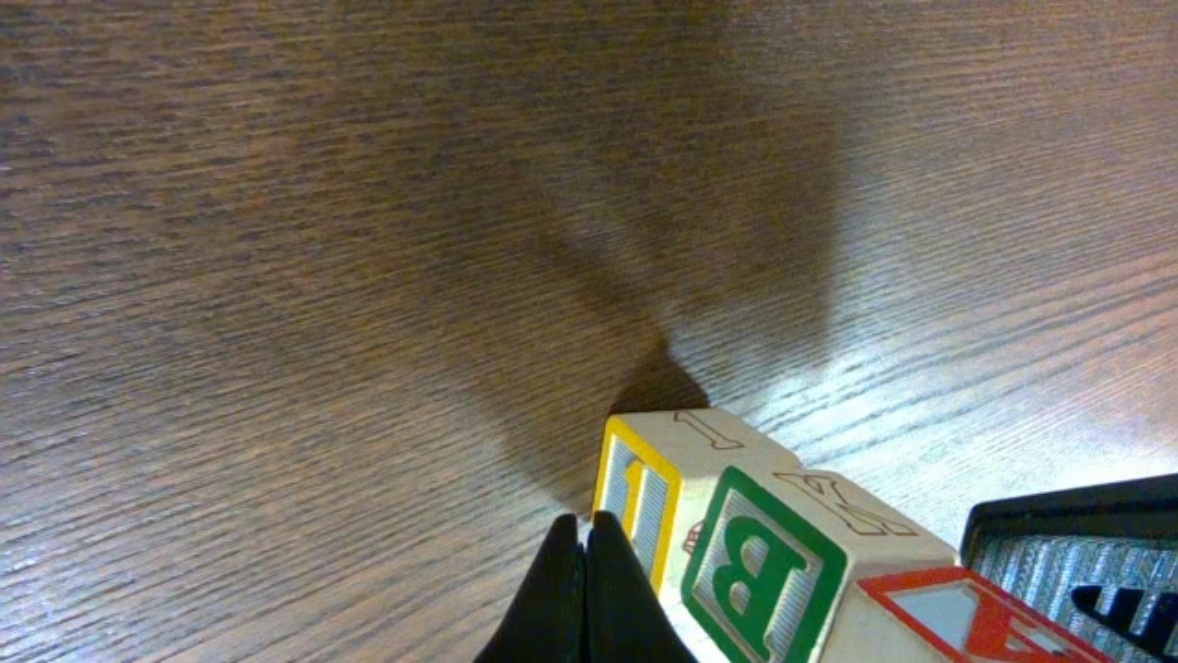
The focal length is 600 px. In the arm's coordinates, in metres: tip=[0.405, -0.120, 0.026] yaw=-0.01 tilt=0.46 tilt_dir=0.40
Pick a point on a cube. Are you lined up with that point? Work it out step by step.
Cube: pixel (799, 535)
Spot straight below the gripper: (515, 446)
Offset right in the picture ~ 0.031 m
Offset up in the picture ~ 0.002 m
Picture right, in the arm's axes = (cos(yaw), sin(yaw)) = (cos(-0.01), sin(-0.01)) = (1.000, -0.010)
Picture up, in the arm's axes = (-sin(yaw), cos(yaw)) = (0.010, 1.000)
Move = offset right * picture right + offset up * picture up = 0.031 * (1.000, -0.010) + 0.002 * (0.010, 1.000) = (0.031, 0.002) m
Goal = tip + move = (0.405, -0.120) + (0.031, 0.002) = (0.436, -0.118) m
Distance to move = sqrt(0.031**2 + 0.002**2) = 0.031 m
Lined up (within 0.02 m)? 0.031 >= 0.02, so no
